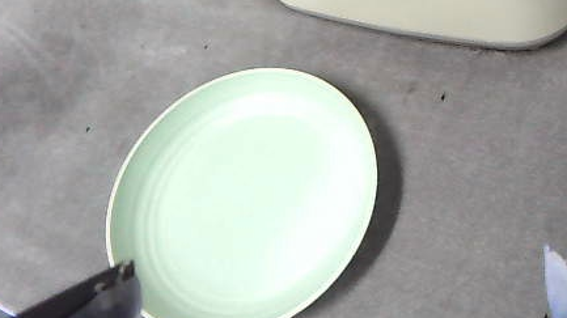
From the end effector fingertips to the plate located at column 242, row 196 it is 29.1 cm.
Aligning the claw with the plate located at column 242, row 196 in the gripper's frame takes 7.4 cm left and 10.0 cm down.
